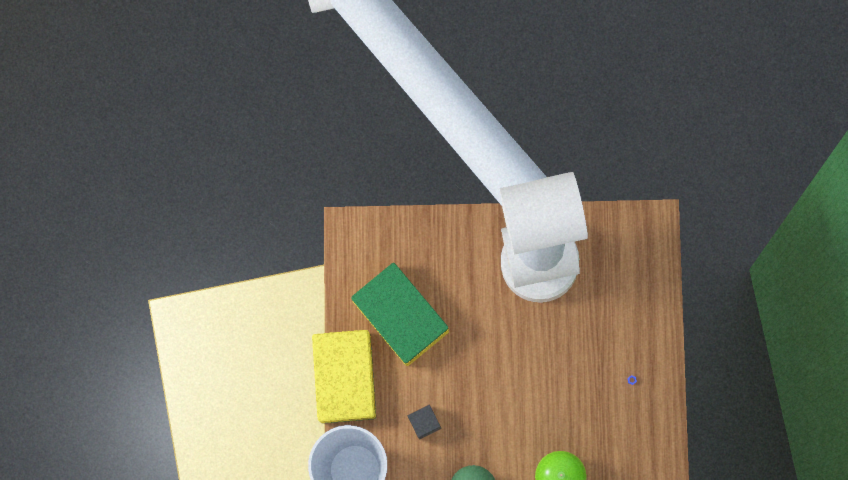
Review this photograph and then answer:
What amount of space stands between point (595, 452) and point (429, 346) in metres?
0.23

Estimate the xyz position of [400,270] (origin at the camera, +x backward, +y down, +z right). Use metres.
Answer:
(-2.310, 0.036, -0.028)

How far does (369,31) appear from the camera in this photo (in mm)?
2130

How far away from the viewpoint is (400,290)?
2305 millimetres

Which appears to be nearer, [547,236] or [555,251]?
[547,236]

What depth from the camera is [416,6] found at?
331.7 cm

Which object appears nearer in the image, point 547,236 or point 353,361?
point 547,236

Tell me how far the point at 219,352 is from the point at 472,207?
1.162 ft

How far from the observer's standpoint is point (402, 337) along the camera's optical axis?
2.29 meters

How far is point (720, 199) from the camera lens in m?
3.23

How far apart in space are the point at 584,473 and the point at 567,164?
3.548 ft

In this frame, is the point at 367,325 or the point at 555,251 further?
the point at 367,325

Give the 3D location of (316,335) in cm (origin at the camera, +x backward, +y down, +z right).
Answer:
(-230.4, 11.4, -12.8)

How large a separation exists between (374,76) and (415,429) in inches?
44.84

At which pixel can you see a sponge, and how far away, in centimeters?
(400,314), 230.0 centimeters

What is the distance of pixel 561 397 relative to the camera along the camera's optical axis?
230.7 cm

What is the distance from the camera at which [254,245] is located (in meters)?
3.26

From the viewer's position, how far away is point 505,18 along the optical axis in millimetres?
3305
